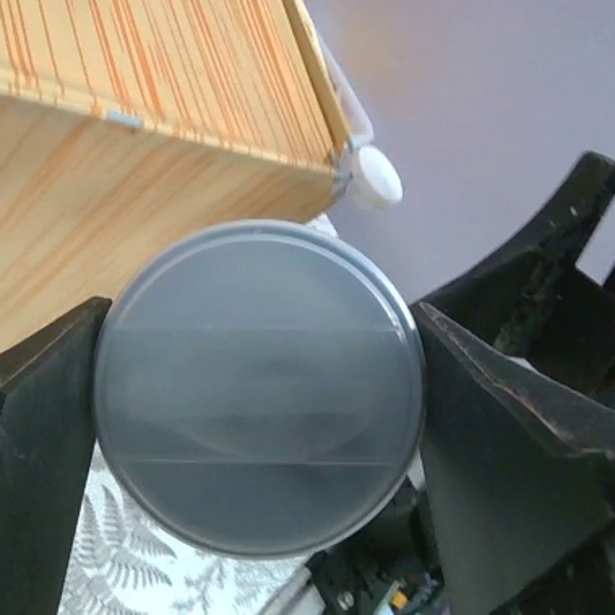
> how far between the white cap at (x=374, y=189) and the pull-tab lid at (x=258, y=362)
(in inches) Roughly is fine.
It's about 9in.
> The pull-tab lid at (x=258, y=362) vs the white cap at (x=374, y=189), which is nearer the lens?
The pull-tab lid is the nearer one.
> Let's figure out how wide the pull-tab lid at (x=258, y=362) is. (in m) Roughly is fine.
Best guess: 0.06m.
